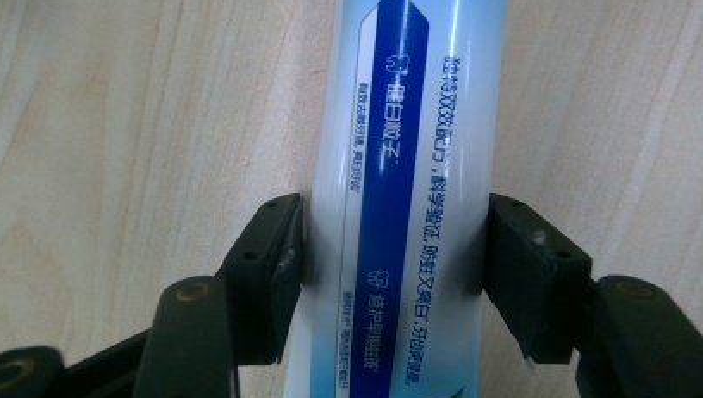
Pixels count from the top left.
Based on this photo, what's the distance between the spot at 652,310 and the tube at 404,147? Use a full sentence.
Between the spot at 652,310 and the tube at 404,147, the distance is 5.0 centimetres.
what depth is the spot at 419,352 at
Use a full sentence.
The z-distance from the camera to the spot at 419,352 is 7.8 centimetres.
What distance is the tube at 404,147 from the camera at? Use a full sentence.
The tube at 404,147 appears at a camera distance of 7.3 centimetres.
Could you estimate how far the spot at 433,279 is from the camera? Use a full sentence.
Measured from the camera, the spot at 433,279 is 7.7 centimetres away.
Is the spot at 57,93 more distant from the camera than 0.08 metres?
yep
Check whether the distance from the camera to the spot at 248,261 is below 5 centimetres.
nope
